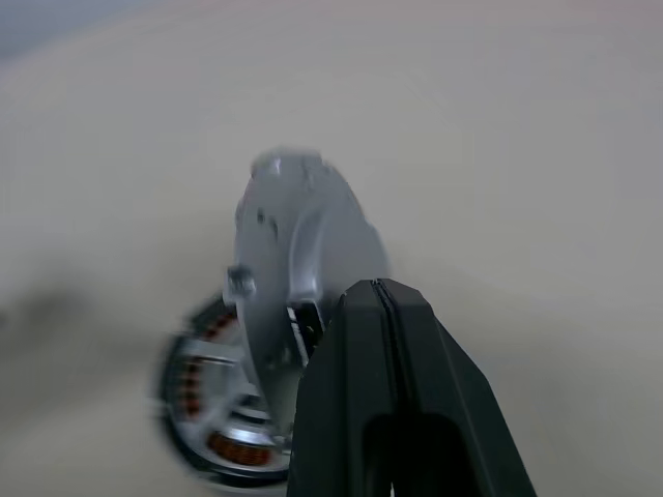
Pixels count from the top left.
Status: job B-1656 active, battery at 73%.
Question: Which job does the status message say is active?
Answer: The active job is B-1656.

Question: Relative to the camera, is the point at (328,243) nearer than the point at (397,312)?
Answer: No.

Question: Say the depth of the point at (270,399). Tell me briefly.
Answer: Roughly 85 mm from the viewpoint.

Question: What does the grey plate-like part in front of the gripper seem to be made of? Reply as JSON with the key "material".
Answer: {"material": "metal"}

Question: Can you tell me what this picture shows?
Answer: A dark gripper is close to a grey, metallic-looking part attached to a round piece with copper-coloured coils, all resting on a plain pale surface.

